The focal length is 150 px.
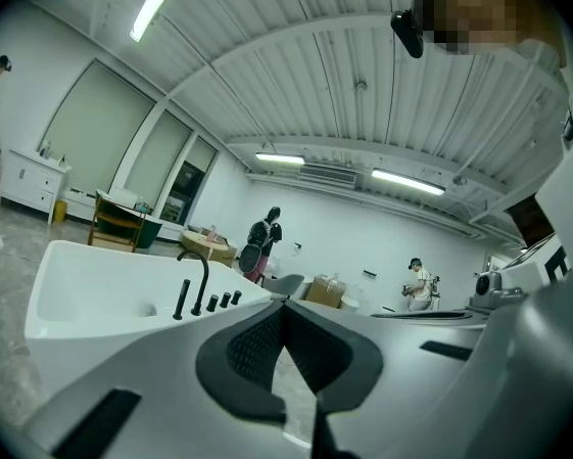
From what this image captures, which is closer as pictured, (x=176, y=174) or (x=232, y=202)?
(x=176, y=174)

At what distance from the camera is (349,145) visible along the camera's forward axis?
2.111m

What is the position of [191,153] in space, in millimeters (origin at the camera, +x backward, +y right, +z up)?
(-2987, -2165, 1747)

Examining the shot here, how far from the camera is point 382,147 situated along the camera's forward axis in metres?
1.912

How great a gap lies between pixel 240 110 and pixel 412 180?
3.014 meters

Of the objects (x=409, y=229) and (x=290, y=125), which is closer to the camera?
(x=290, y=125)

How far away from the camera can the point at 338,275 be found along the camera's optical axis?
301.0 cm

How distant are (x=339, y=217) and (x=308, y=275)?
5.117 feet

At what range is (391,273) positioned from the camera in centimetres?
293.4

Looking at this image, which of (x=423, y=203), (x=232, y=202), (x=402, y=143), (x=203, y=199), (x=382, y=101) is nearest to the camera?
(x=382, y=101)

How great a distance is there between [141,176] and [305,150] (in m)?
3.284

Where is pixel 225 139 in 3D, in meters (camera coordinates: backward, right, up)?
(-3.240, -1.452, 2.165)

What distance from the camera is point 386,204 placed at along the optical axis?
2.862 metres

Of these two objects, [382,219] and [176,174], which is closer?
[176,174]

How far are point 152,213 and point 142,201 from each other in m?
1.186

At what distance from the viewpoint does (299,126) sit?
2.292m

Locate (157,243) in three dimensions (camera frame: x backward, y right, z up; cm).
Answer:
(-257.4, -261.3, -29.2)

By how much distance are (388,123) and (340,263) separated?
109.90 inches

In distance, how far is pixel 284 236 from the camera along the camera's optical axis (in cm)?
396.3

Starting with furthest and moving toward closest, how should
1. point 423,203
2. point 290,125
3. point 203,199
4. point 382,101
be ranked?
point 203,199, point 423,203, point 290,125, point 382,101

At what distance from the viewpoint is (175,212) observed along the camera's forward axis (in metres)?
3.116

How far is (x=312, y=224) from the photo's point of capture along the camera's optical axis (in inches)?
148.90

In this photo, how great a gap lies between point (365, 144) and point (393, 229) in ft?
6.756
